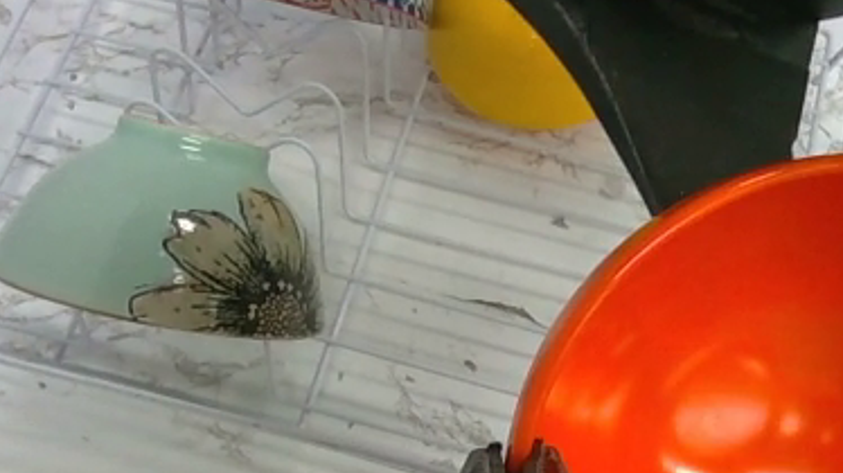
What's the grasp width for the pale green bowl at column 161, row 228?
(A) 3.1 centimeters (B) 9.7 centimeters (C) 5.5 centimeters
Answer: (B) 9.7 centimeters
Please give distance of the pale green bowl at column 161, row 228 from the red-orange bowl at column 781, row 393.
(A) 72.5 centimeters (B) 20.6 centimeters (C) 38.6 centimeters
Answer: (B) 20.6 centimeters
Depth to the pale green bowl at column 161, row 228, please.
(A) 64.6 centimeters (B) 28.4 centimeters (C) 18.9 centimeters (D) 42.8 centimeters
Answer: (B) 28.4 centimeters
